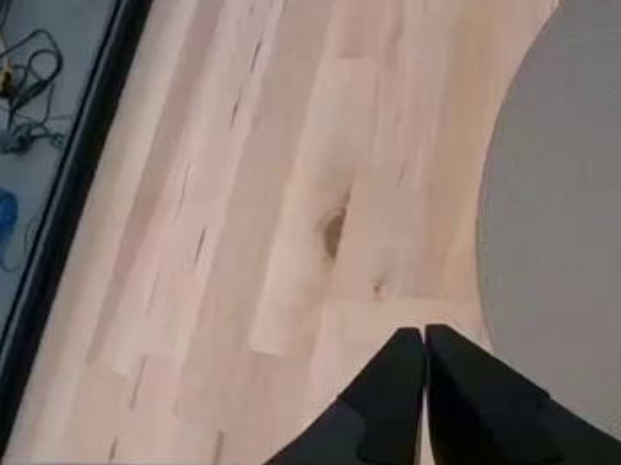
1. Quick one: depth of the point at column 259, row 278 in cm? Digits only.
33.6
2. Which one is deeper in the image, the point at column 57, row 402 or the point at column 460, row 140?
point at column 57, row 402
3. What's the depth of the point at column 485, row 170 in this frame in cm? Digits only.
27.8
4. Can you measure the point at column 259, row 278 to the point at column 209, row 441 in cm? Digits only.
9.4
